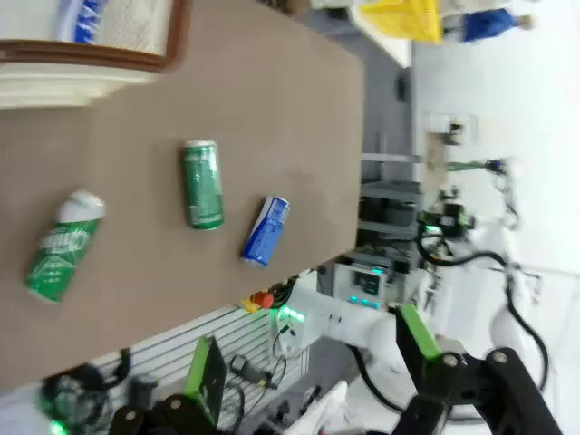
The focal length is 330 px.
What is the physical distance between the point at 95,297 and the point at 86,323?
0.041 m

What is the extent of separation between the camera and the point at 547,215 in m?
3.040

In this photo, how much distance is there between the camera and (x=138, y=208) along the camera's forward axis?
1.415 ft

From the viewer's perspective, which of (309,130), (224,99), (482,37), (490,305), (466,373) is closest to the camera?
(466,373)

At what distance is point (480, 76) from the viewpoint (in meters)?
3.310

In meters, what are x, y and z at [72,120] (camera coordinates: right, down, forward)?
(-0.269, -0.127, 0.329)

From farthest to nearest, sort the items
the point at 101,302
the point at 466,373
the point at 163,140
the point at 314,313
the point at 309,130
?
the point at 314,313 → the point at 309,130 → the point at 163,140 → the point at 101,302 → the point at 466,373

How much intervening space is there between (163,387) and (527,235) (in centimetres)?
409.5

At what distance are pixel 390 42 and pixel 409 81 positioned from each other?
11.426 ft

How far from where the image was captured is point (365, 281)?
2915mm

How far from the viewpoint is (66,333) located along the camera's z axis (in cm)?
35.5

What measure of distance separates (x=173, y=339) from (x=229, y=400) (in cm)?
31.0

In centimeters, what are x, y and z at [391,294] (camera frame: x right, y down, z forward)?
(93.3, 65.3, 290.1)

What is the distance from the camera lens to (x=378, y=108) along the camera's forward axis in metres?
3.428

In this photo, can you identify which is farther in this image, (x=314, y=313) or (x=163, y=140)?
(x=314, y=313)

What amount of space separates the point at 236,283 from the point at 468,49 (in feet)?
13.927

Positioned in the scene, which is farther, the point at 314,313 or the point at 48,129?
the point at 314,313

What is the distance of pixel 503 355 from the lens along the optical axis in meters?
0.088

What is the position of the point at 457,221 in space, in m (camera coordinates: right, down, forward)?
(0.414, -0.005, 0.750)

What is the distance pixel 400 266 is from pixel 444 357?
106.27 inches

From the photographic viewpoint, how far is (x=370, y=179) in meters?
3.258

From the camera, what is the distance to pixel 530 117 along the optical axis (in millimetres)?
2984

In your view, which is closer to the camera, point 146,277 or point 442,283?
point 146,277
